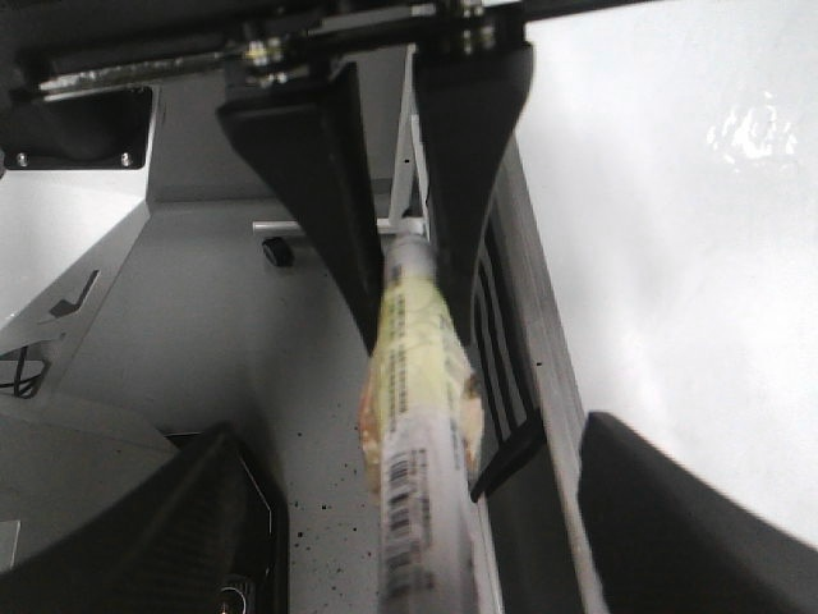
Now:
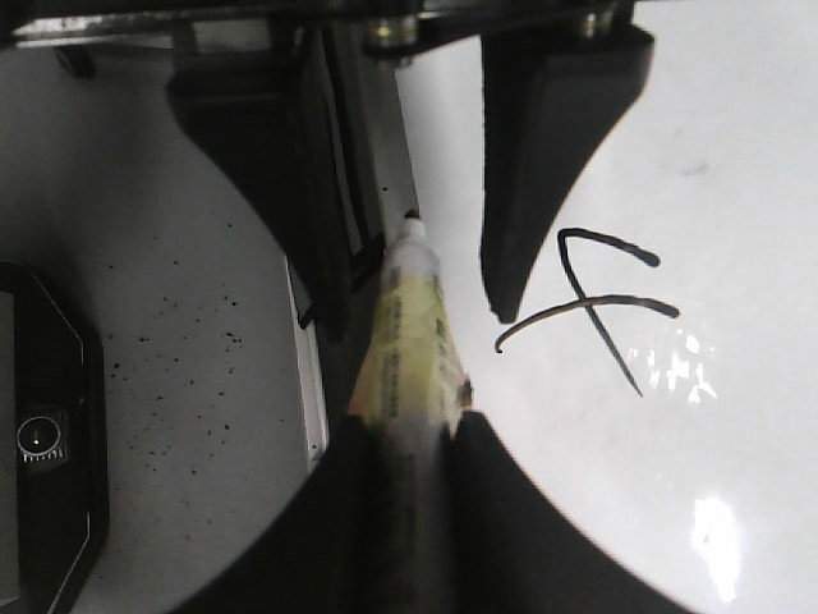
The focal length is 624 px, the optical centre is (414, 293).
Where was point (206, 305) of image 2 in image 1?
hidden
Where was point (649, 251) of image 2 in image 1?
out of view
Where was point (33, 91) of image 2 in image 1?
[244, 281]
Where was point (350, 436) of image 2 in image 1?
on the gripper
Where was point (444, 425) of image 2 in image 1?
moved
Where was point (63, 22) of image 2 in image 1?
moved
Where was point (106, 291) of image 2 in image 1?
[294, 458]
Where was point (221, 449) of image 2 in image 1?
out of view
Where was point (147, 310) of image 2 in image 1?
[329, 476]
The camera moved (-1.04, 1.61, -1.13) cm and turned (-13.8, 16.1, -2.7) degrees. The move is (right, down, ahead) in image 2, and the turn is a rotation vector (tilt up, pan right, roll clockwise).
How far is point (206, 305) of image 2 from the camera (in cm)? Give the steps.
In image 1: hidden, so can't triangulate
Depth ~ 108.5 cm
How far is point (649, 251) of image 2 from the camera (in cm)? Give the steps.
In image 1: out of view, so can't triangulate
Depth ~ 25.8 cm
